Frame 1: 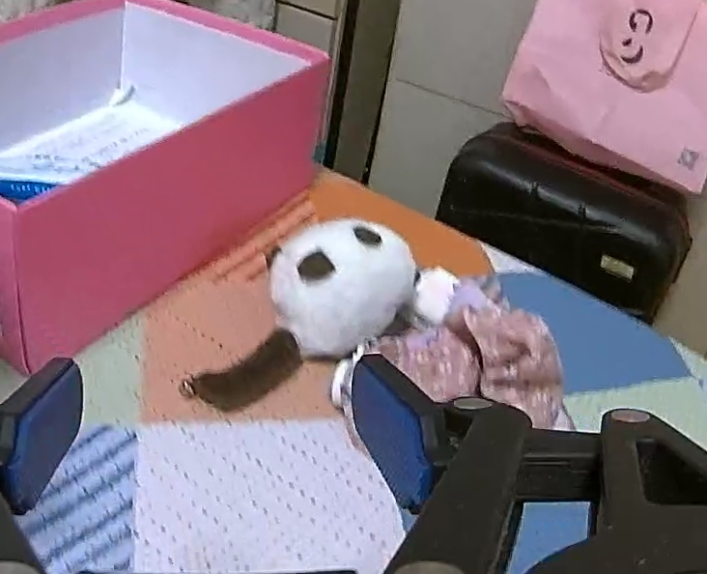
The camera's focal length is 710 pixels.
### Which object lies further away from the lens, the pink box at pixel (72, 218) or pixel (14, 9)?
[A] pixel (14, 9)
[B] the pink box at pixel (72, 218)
[A] pixel (14, 9)

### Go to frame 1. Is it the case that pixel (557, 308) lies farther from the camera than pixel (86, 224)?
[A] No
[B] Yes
[B] Yes

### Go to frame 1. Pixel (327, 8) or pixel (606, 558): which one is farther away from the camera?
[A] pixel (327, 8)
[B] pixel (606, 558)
[A] pixel (327, 8)

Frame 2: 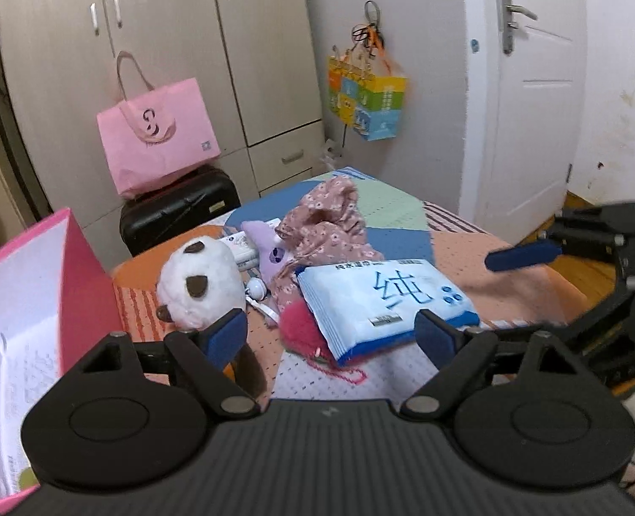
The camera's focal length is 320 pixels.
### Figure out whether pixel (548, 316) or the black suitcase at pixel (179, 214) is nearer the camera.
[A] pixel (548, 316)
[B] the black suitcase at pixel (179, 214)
[A] pixel (548, 316)

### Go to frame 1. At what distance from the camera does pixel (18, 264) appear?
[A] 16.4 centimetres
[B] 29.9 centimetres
[B] 29.9 centimetres

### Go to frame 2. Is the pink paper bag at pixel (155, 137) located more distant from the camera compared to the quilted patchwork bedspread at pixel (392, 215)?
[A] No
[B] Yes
[B] Yes

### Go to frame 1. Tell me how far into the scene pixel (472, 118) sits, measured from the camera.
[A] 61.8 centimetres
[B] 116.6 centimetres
[B] 116.6 centimetres

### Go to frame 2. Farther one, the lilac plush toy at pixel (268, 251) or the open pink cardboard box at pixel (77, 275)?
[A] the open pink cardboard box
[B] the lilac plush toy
[B] the lilac plush toy

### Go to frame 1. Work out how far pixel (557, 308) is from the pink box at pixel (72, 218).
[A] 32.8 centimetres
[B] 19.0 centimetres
[A] 32.8 centimetres

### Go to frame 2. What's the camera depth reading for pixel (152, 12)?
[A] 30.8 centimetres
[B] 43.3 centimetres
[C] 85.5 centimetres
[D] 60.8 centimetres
[D] 60.8 centimetres

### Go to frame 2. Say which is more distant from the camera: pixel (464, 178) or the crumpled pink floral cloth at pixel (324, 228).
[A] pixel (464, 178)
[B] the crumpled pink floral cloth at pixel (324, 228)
[A] pixel (464, 178)

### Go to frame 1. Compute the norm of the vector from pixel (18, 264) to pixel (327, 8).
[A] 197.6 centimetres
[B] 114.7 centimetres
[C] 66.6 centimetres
[B] 114.7 centimetres

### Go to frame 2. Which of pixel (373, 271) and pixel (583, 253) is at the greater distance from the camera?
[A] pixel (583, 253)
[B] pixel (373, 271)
[B] pixel (373, 271)

